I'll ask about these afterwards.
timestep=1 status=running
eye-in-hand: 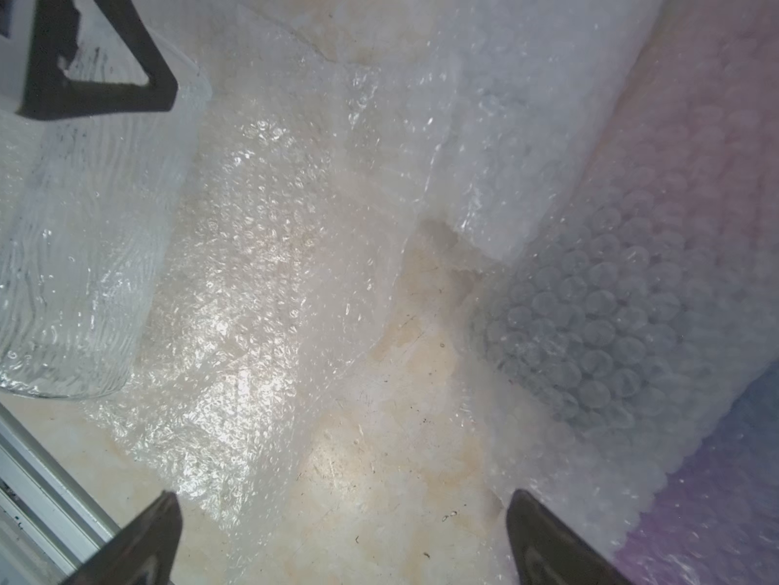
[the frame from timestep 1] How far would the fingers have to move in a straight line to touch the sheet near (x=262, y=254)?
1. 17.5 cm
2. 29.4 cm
1
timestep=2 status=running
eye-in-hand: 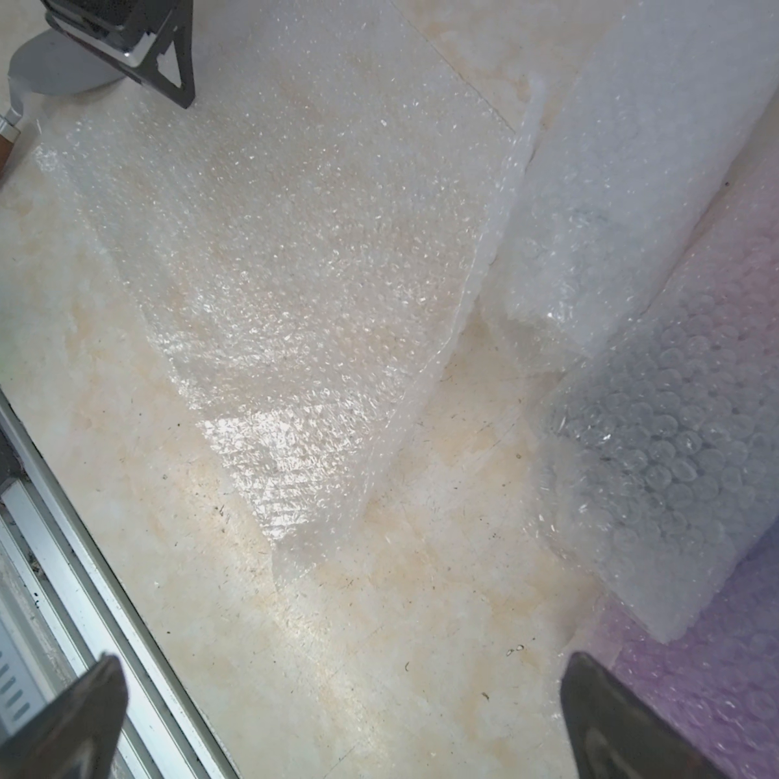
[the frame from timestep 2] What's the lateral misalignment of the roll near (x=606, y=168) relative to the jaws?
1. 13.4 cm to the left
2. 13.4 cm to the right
2
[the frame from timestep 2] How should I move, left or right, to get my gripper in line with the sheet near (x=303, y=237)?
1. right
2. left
2
